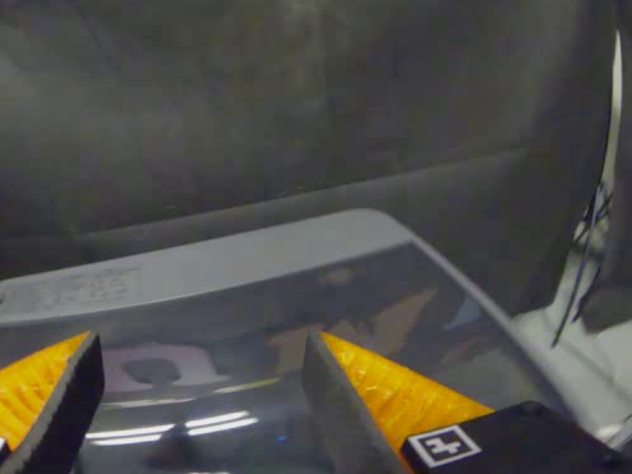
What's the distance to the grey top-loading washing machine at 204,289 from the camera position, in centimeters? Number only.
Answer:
27.3
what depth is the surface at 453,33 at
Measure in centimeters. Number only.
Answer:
43.2
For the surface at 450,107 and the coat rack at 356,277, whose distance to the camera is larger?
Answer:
not in view
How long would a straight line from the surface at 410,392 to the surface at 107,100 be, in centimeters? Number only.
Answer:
39.0
